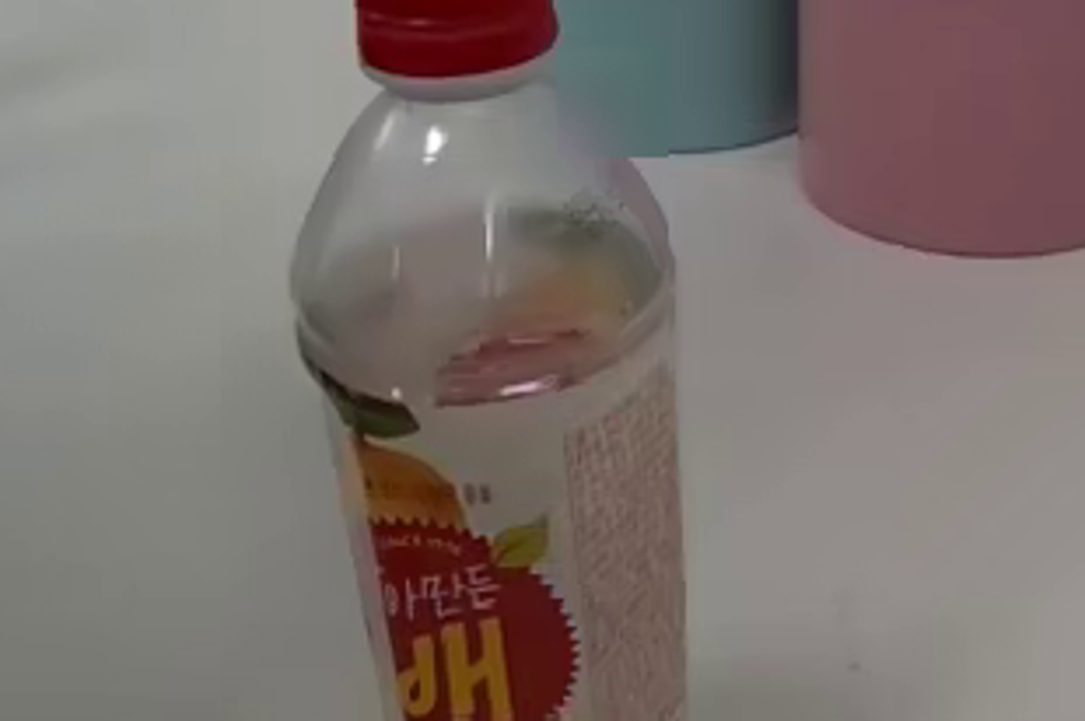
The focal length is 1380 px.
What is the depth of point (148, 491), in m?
0.440
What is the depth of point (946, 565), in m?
0.390
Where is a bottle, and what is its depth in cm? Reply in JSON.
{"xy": [495, 439], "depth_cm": 22.4}
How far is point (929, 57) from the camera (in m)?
0.511
